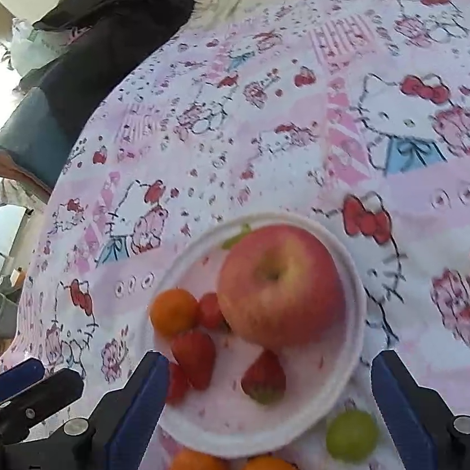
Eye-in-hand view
Straight-line distance, the white plate at pixel (340,376) to the green grape at pixel (352,434): 3.9 centimetres.
Looking through the camera, the red apple at pixel (281,283) is about 21.0 centimetres away.
From where the picture was taken, the white plate at pixel (340,376) is about 20.7 centimetres away.
